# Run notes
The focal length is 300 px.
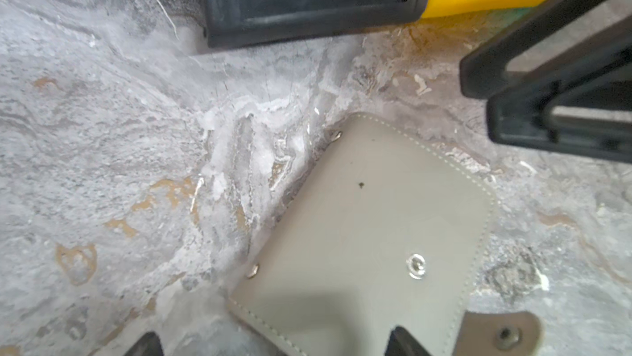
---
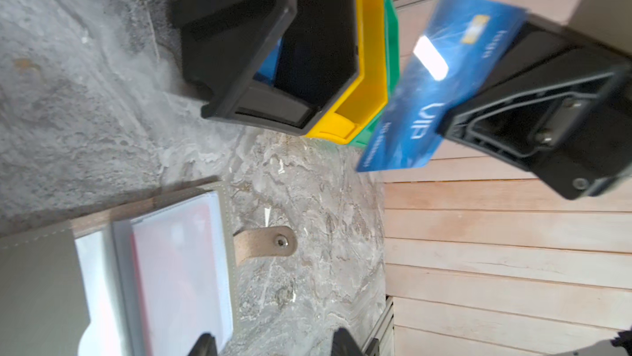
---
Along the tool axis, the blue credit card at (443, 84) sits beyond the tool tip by 8.6 cm.
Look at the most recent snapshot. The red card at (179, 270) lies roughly 8.2 cm from the fingertips.
